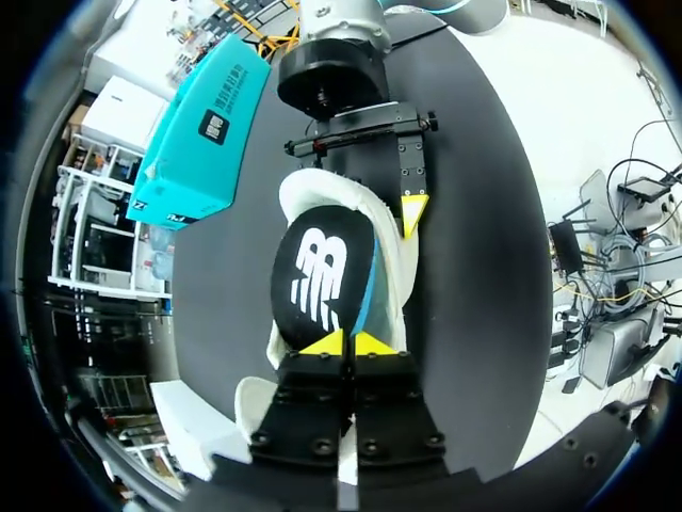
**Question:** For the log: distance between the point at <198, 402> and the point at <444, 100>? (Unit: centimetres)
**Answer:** 67.5 cm

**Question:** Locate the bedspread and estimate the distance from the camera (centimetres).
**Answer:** not in view

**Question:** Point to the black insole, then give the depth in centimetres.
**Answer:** <319, 272>, 12.6 cm

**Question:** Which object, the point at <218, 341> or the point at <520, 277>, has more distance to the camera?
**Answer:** the point at <218, 341>

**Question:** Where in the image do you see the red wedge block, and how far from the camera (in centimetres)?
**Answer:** not in this picture

